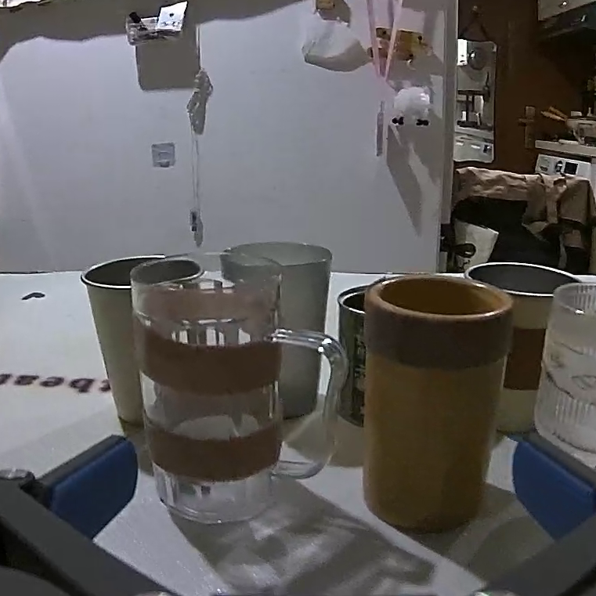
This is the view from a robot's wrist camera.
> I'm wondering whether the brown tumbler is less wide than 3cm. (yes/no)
no
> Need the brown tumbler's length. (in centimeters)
13.6
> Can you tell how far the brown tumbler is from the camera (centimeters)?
26.0
